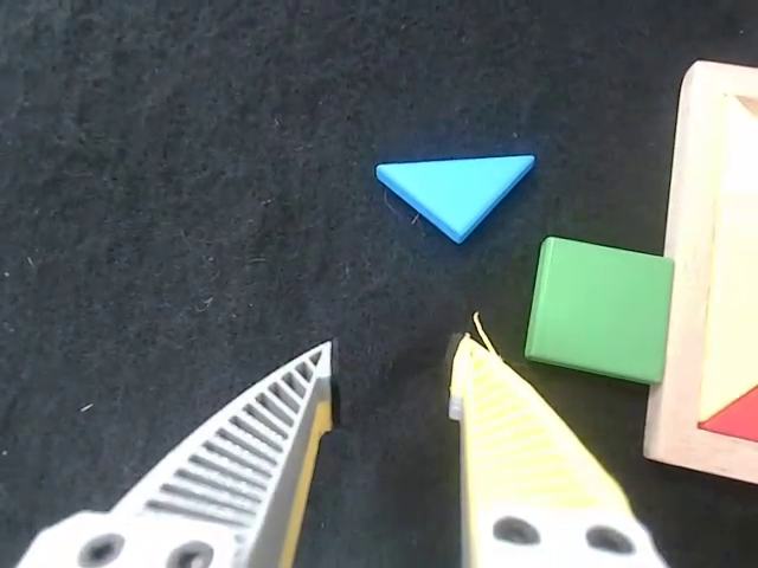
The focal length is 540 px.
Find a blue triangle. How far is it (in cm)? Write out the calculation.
Position in the image: (456, 189)
Opposite edges: (454, 158), (460, 242)
Size in the image = √((460 - 454)² + (242 - 158)²) = 84 px
Real size ≈ 2.6 cm
Distance = focal length × real size / size in the image = 540 × 2.6 / 84 = 16.7 cm
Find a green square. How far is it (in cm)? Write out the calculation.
Position in the image: (598, 308)
Opposite edges: (590, 372), (612, 248)
Size in the image = √((612 - 590)² + (372 - 248)²) = 126 px
Real size ≈ 3.5 cm
Distance = focal length × real size / size in the image = 540 × 3.5 / 126 = 15.0 cm
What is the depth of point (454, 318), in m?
0.160
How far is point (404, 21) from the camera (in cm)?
18.5
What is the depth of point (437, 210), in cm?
16.1
